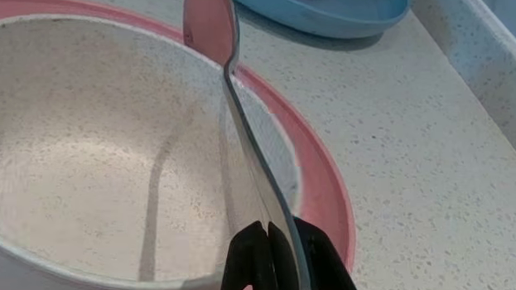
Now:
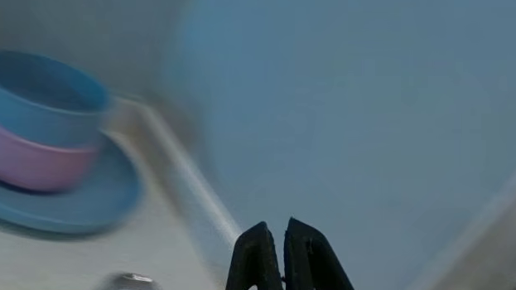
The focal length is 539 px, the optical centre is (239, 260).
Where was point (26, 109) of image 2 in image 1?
out of view
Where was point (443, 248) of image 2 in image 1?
out of view
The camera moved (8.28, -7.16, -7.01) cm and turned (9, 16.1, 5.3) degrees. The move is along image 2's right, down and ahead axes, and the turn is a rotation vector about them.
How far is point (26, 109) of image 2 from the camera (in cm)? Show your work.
Same point in image 1: out of view, so can't triangulate
Depth by eye: about 41.6 cm
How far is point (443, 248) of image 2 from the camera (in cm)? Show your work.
Same point in image 1: out of view, so can't triangulate
Depth by eye: about 35.1 cm
